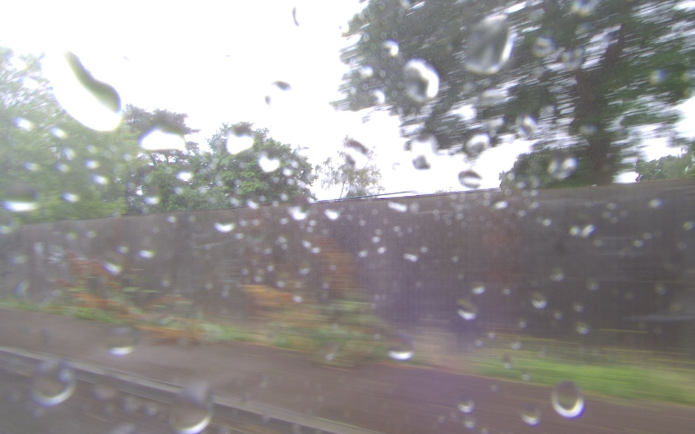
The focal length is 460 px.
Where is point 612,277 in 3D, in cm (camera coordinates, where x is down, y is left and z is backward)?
(59, -273, -450)

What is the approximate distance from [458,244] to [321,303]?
2271mm

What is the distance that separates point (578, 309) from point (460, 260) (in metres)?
1.42

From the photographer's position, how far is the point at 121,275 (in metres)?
9.76

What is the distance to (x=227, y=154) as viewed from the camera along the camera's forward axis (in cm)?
6482

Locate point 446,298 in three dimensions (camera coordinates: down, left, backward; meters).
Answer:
(0.99, -1.25, -5.61)

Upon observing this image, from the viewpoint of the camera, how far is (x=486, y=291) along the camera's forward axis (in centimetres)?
529

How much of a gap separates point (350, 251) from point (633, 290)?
3.55m

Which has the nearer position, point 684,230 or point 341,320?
point 684,230

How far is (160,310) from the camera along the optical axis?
29.2 ft

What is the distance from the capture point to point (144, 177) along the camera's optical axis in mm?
59823

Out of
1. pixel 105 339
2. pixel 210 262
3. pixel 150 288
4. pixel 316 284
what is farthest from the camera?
pixel 150 288

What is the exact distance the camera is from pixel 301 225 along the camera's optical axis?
7.01 meters

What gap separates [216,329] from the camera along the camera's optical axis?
710 cm

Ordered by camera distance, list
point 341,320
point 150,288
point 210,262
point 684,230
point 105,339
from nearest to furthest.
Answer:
1. point 684,230
2. point 341,320
3. point 105,339
4. point 210,262
5. point 150,288

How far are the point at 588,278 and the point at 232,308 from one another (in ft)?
18.2

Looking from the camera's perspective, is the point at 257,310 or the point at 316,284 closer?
the point at 316,284

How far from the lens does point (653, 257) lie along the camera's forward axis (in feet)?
14.1

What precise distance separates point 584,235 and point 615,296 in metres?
0.67

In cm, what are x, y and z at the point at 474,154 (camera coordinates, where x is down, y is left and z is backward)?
(-181, -387, -1373)

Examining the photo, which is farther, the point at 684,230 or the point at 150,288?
the point at 150,288

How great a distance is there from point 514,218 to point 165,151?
6689cm

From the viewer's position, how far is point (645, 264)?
4343mm
